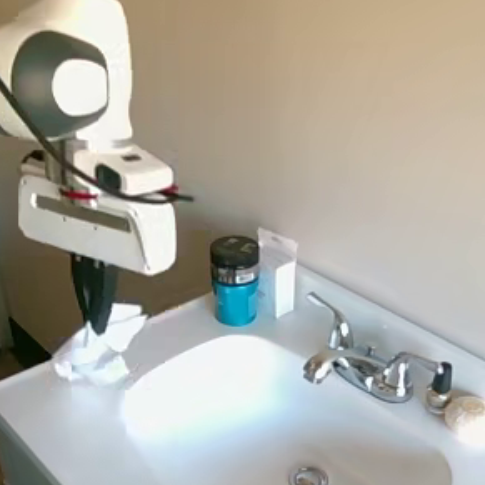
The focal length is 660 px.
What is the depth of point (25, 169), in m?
0.726
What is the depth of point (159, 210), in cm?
64.5
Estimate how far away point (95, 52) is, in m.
0.572
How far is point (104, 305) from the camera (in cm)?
72.6
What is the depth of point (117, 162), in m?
0.636
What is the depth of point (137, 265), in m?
0.658
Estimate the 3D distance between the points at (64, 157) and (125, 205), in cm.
7.5
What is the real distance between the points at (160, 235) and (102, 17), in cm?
19.9
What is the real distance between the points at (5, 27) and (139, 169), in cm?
16.2
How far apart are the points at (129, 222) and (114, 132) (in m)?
0.086
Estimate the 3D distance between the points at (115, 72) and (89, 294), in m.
0.233
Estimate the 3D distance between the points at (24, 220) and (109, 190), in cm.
16.0
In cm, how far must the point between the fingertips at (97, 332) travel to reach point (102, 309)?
3.8
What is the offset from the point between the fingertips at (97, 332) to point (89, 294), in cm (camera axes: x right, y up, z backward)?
-0.1, 4.2, 2.9
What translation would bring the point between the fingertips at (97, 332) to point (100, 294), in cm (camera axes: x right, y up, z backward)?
1.4, 4.1, 3.8
